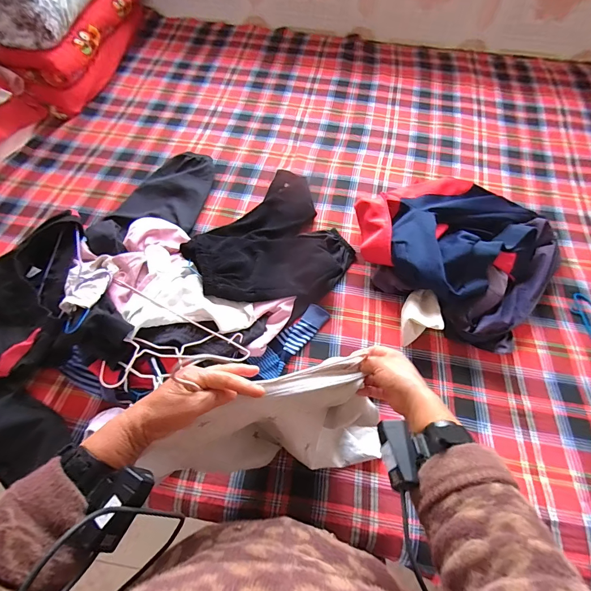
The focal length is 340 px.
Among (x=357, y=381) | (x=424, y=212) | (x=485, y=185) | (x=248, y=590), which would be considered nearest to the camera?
(x=248, y=590)

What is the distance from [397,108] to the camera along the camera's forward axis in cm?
127.2

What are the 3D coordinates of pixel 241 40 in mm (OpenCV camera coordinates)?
(-225, -1064, 1431)

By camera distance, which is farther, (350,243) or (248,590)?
(350,243)

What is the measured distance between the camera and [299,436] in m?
0.563

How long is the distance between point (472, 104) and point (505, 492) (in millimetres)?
1387

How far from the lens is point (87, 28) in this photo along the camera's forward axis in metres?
1.148

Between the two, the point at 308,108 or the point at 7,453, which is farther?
the point at 308,108

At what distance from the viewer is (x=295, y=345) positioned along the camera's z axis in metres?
0.799

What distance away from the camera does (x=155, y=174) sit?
3.431ft

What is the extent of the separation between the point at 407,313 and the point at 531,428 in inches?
13.58

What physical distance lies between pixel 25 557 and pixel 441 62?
1788 millimetres

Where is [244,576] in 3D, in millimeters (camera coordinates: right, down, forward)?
(-36, 197, 241)

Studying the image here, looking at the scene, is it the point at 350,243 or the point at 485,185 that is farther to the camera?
the point at 485,185

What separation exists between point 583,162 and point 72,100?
67.60 inches

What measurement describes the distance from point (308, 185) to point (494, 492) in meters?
0.894

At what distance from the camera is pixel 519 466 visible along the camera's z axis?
2.256ft

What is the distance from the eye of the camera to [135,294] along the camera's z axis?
2.496 ft

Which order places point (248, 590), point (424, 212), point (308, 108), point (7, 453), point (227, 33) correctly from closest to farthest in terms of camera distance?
1. point (248, 590)
2. point (7, 453)
3. point (424, 212)
4. point (308, 108)
5. point (227, 33)

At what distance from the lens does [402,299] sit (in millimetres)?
865

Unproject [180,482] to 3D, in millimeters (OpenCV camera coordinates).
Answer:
(-217, 353, 649)

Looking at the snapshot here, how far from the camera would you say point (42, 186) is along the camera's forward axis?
1.012 meters

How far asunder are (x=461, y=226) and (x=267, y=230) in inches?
20.09
